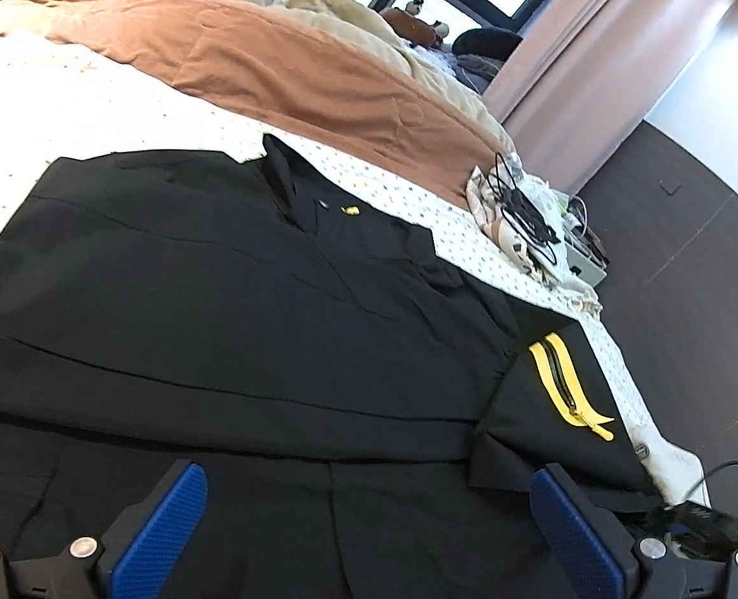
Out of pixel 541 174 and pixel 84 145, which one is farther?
pixel 541 174

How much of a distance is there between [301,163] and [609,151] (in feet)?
5.646

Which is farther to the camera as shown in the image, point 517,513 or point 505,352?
point 505,352

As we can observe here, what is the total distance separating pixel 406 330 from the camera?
318mm

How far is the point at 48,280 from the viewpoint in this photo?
0.170 meters

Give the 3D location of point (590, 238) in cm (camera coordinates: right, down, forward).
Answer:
(95.7, -29.3, 151.0)

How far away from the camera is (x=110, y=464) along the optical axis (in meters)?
0.137

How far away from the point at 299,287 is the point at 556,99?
5.008ft

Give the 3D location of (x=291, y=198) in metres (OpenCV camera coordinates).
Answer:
(-0.071, -0.095, 0.352)

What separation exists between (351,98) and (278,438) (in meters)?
0.587

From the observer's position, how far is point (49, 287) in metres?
0.168

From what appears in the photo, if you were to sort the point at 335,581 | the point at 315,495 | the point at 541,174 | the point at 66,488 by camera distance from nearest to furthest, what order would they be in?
the point at 66,488, the point at 335,581, the point at 315,495, the point at 541,174

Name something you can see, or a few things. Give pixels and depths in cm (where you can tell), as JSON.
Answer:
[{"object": "yellow zipper", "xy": [572, 387]}, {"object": "rust-orange blanket", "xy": [303, 80], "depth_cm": 56.1}]

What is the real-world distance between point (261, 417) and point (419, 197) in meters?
0.492

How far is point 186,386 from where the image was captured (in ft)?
0.610

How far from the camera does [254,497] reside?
0.166 metres

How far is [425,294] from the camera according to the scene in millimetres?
373

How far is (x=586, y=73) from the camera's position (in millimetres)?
1223
